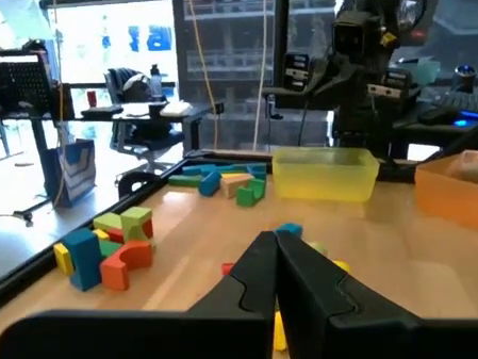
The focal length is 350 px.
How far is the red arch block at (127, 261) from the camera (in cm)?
39.0
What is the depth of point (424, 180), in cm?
54.5
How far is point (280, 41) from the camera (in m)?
1.091
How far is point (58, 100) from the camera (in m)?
2.178
